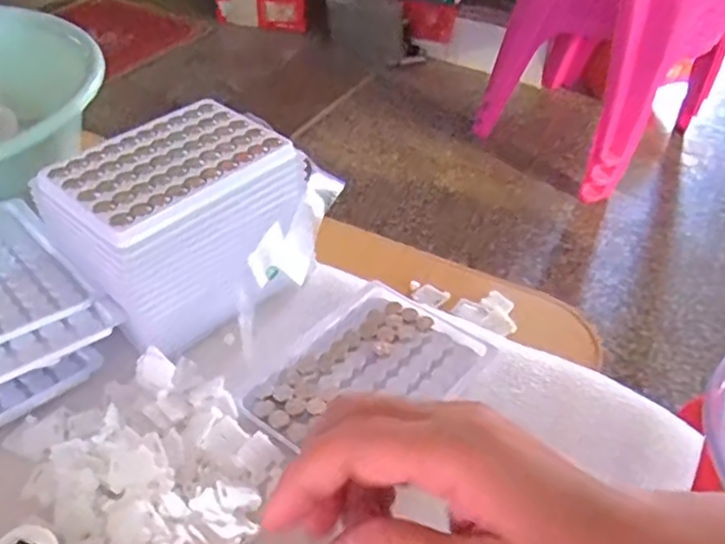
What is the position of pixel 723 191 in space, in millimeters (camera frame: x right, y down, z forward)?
(990, -222, 1853)

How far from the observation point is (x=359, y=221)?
200.8 centimetres

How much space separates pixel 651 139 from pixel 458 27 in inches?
30.30

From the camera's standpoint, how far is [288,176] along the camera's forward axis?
404 millimetres

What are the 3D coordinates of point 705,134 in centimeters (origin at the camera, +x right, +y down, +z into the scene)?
(101.9, -40.8, 200.8)

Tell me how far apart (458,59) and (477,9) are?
0.668 ft

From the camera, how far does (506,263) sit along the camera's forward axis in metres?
1.678

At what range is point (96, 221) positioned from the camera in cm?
34.6

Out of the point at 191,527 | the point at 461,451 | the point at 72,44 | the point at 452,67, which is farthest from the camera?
the point at 452,67

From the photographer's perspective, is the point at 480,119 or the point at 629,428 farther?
the point at 480,119

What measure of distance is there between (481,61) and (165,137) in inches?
87.64

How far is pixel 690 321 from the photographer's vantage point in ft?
4.758

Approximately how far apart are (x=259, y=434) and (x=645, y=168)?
2.031 metres

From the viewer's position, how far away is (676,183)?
71.60 inches

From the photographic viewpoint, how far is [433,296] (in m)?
0.461

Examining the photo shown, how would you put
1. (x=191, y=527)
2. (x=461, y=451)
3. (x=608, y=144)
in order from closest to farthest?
1. (x=461, y=451)
2. (x=191, y=527)
3. (x=608, y=144)

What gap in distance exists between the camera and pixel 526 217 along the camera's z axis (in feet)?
5.642

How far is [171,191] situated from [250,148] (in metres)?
0.058

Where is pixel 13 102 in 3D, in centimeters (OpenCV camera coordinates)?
(-31.5, -15.3, 60.6)

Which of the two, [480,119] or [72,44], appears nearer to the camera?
[72,44]

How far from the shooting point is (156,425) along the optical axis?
1.160 ft

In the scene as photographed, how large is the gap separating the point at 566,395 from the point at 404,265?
0.150 metres

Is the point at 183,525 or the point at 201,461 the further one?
the point at 201,461
